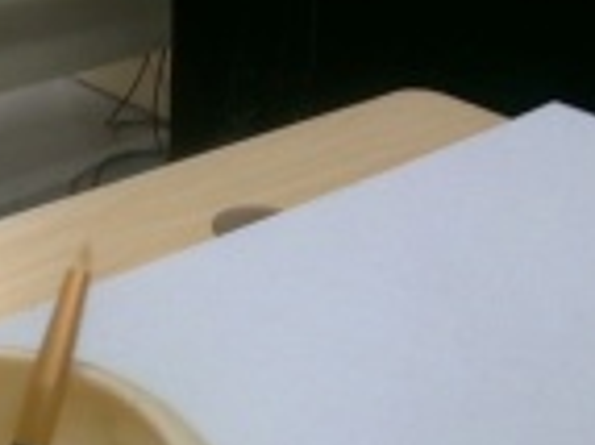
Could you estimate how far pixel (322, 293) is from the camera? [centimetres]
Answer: ~39.1 cm
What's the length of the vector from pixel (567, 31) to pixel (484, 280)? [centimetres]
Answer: ~80.9 cm
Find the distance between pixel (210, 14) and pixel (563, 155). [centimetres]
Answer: ~95.3 cm
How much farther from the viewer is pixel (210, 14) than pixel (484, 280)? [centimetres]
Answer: ~99.9 cm
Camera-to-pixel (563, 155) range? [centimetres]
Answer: ~55.3 cm
